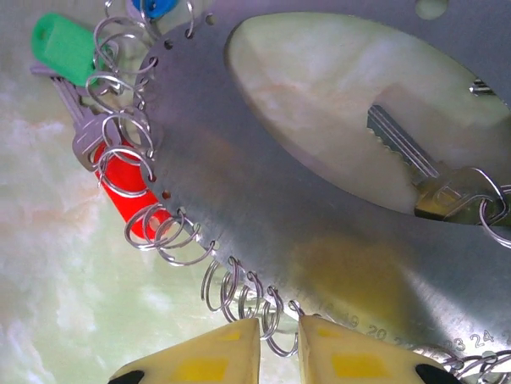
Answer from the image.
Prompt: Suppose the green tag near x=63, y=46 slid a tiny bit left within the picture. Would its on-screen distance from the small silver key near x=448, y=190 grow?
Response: Yes

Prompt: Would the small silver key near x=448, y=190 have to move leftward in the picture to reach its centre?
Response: Yes

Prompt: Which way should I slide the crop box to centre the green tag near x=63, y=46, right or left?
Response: Left

